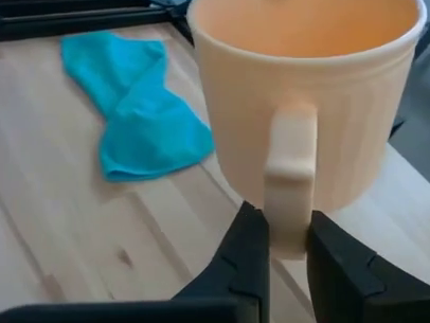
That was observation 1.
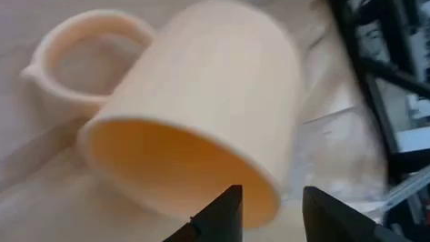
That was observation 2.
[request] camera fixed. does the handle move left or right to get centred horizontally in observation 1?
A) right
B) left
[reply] B) left
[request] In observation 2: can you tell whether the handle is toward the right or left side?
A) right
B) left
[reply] B) left
